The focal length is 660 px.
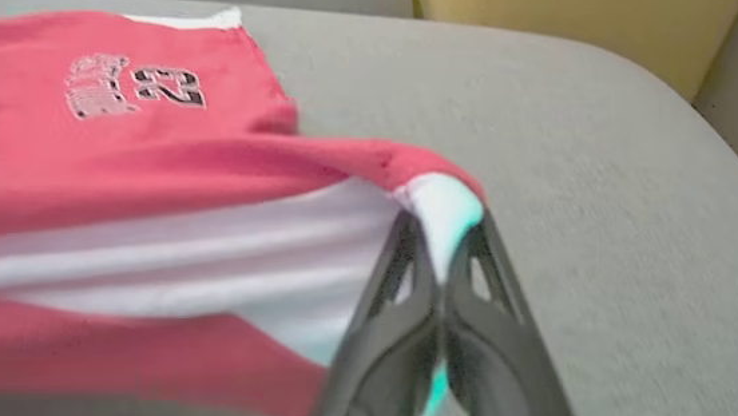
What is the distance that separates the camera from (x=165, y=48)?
1.181 feet

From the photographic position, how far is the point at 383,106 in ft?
1.24

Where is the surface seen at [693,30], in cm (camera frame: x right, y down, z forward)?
(33.8, -18.5, 64.7)

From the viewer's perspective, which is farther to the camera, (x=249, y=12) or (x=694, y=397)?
(x=249, y=12)

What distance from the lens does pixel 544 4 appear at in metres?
0.61

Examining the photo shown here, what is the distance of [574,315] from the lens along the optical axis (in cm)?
28.3

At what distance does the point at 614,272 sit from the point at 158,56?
0.26 metres

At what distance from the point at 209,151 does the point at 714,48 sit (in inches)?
25.04

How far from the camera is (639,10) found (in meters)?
0.62

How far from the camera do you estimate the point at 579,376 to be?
0.858ft

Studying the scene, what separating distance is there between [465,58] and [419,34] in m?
0.04

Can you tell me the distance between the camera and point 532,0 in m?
0.61

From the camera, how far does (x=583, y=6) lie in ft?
2.00

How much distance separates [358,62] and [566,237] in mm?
178

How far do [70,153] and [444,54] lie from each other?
0.26 m

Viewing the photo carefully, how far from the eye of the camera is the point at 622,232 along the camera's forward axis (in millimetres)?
330

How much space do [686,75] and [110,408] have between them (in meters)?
0.67

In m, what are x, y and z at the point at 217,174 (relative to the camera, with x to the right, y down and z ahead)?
(-0.049, -0.011, 0.221)

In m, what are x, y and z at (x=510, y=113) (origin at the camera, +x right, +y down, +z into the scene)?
(0.087, -0.058, 0.397)
